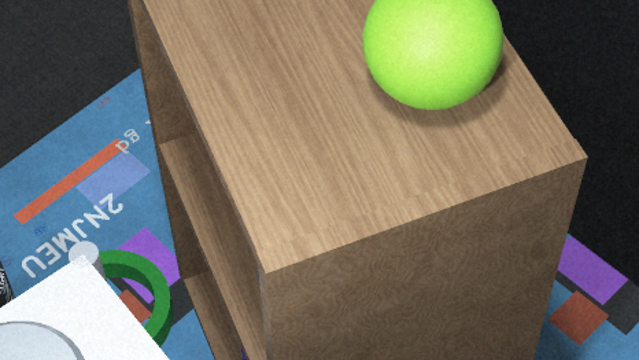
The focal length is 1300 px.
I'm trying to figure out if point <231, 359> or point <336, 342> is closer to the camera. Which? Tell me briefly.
point <336, 342>

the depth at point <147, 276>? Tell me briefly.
Point <147, 276> sits about 108.5 centimeters away.

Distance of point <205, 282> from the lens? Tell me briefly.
Approximately 109.2 centimeters.

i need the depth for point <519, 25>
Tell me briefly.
The depth is 120.7 centimeters.

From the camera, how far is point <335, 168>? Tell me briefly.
Its depth is about 68.4 centimeters.

